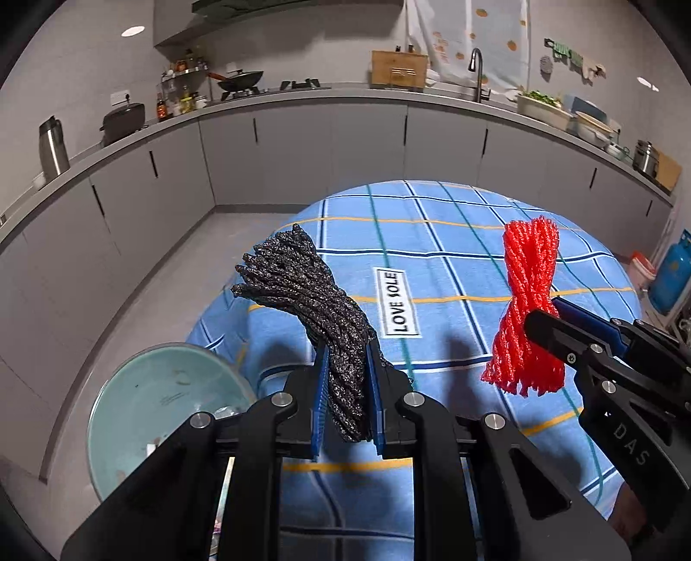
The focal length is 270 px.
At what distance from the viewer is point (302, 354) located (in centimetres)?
21.3

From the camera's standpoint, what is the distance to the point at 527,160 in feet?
3.668

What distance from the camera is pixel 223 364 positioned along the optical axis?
224 mm

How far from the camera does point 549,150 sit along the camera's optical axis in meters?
1.033

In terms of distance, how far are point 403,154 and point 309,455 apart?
1452mm

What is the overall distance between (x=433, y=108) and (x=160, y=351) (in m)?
1.419

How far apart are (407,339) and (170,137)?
1.577 metres

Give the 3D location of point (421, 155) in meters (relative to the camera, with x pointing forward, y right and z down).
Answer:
(1.259, 0.398, -0.681)

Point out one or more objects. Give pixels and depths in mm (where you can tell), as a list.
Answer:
- pale green bin (129,396)
- blue checked tablecloth (454,241): 356 mm
- dark grey foam net (311,311)

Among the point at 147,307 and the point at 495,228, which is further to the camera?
the point at 147,307

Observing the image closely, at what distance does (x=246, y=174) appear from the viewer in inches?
58.70

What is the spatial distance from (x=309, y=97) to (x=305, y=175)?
0.471 m

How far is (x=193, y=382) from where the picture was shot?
0.893 ft

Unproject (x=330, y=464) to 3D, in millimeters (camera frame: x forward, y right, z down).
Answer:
(144, -10, 117)

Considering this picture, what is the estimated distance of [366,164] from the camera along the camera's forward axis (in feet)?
4.436

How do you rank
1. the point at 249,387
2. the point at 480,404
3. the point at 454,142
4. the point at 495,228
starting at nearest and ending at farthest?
the point at 480,404
the point at 249,387
the point at 495,228
the point at 454,142

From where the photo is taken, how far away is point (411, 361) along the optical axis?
8.44 inches

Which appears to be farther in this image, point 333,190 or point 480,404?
point 333,190
